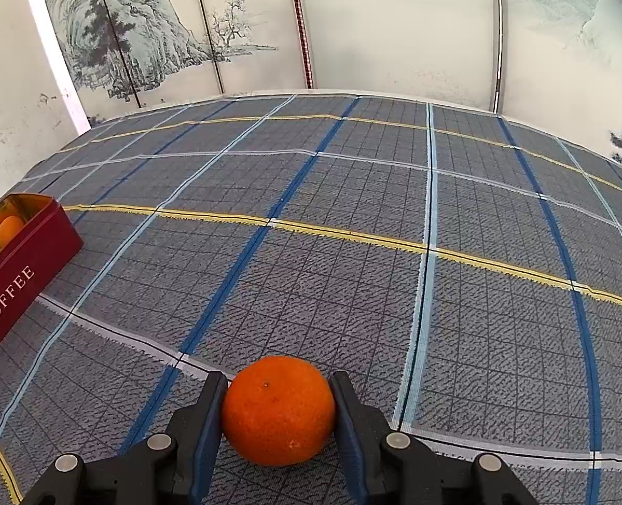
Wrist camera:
The z-distance from the camera to the plaid tablecloth near (383, 258) is 17.9 centimetres.
The orange mandarin near (279, 411) is at a depth of 8.5 centimetres.
In this image, the depth of point (85, 443) is roughly 10.1 centimetres.
Point (265, 53) is at a depth of 84.9 centimetres.
